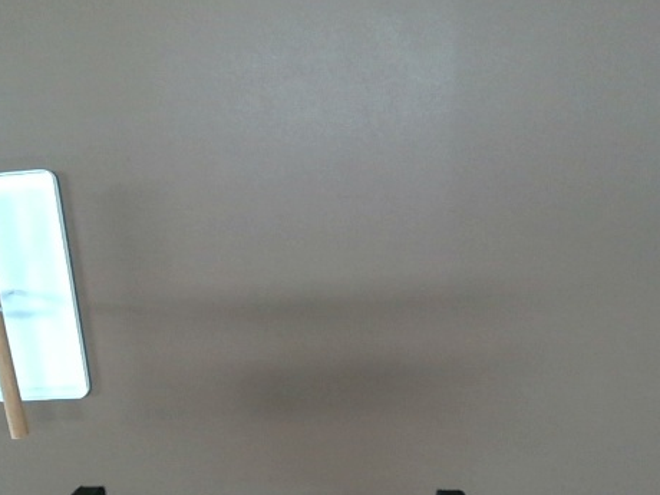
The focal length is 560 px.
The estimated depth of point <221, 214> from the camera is 54.9 cm.
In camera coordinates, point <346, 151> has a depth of 53.8 cm.
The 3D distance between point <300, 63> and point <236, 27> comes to 6.7 cm.
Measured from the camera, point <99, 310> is 56.7 cm away.
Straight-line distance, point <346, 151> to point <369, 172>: 3.0 cm.
